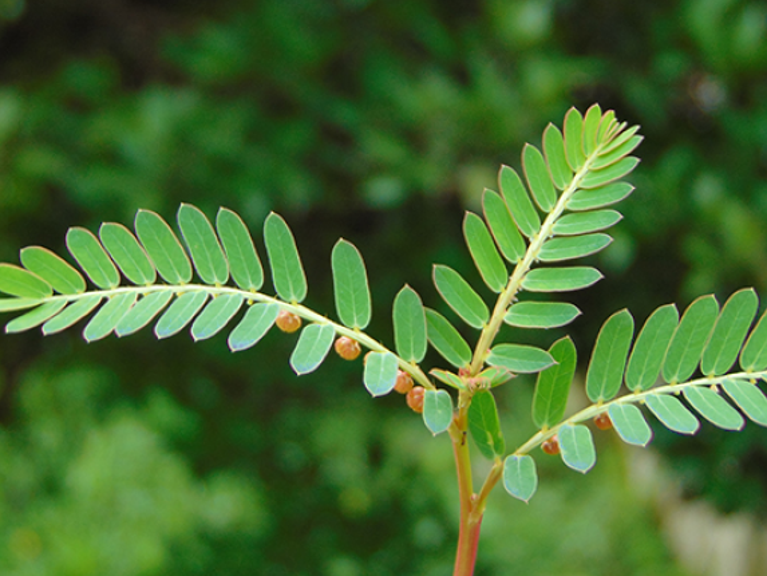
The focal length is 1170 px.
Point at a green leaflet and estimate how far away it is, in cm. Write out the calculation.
Location: (609, 358)
Opposite edges: (596, 401), (624, 310)
Span in the image = sqrt((624 - 596)^2 + (401 - 310)^2) = 95 px
Real span: about 1.0 cm
Distance = focal length * real span / span in the image = 1170 * 1.0 / 95 = 12.3 cm
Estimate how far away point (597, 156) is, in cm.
12.5
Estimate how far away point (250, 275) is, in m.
0.129
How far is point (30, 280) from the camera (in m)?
0.120
